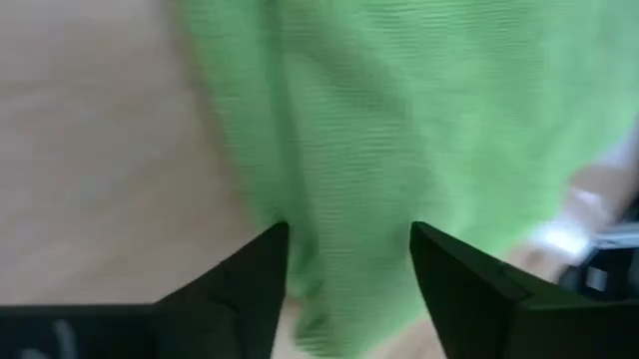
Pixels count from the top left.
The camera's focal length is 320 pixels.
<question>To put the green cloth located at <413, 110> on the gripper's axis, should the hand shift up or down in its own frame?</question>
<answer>up</answer>
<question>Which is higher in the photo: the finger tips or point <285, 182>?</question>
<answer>point <285, 182></answer>
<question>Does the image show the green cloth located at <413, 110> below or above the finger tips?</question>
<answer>above</answer>
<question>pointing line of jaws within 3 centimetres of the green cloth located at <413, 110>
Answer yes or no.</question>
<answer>no</answer>
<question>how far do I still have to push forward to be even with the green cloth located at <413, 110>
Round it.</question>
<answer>approximately 3 centimetres</answer>
